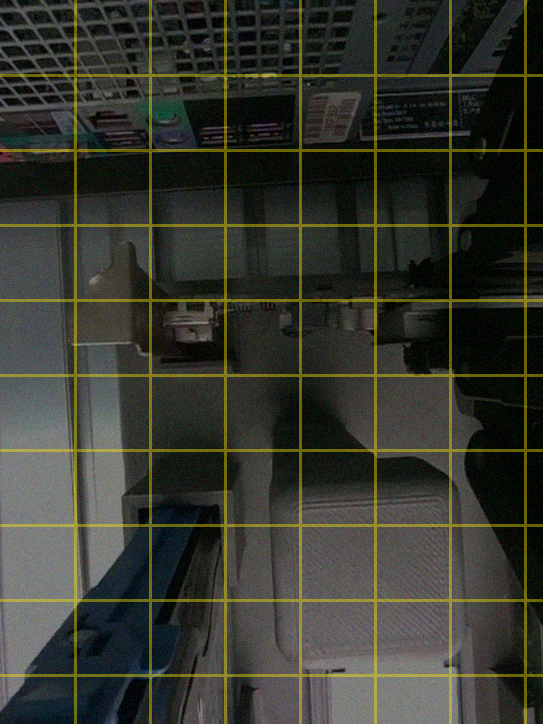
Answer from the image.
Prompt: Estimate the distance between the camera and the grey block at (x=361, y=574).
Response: I'd say 76 mm.

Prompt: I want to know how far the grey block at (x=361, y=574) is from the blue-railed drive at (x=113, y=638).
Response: ~50 mm

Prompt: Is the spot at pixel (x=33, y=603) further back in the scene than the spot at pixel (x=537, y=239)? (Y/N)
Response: Y

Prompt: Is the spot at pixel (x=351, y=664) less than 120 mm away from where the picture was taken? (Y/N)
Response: Y

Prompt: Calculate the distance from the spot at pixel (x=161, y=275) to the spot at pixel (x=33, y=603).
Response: 150 mm

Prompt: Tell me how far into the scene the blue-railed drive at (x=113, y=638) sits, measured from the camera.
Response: 94 mm or so.

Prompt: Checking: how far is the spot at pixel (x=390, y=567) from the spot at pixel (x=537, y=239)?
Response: Close to 55 mm.

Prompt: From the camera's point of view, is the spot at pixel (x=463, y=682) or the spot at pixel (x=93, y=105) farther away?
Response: The spot at pixel (x=463, y=682) is more distant.

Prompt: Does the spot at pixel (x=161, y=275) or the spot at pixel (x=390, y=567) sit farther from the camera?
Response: The spot at pixel (x=161, y=275).

